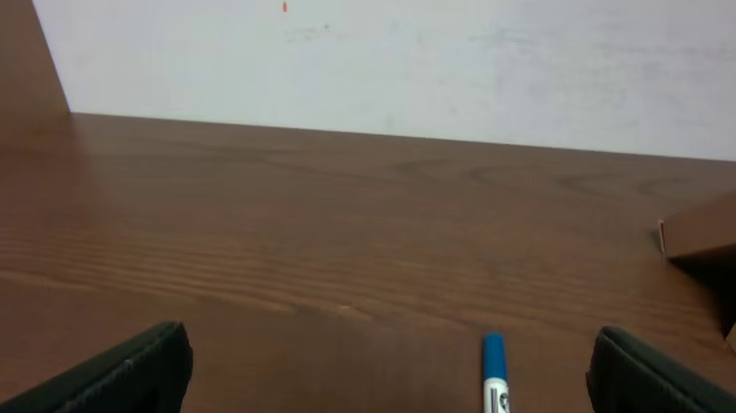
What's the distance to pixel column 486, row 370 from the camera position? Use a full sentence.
Pixel column 486, row 370 has a depth from the camera of 10.9 inches.

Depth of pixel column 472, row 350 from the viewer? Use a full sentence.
The camera sees pixel column 472, row 350 at a depth of 11.9 inches.

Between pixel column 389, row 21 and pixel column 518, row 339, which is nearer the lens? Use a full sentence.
Depth-wise, of pixel column 518, row 339 and pixel column 389, row 21, the nearer is pixel column 518, row 339.

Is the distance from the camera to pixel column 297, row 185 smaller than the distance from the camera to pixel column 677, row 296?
No

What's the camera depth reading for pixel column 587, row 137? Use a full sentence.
In this image, the depth of pixel column 587, row 137 is roughly 22.8 inches.

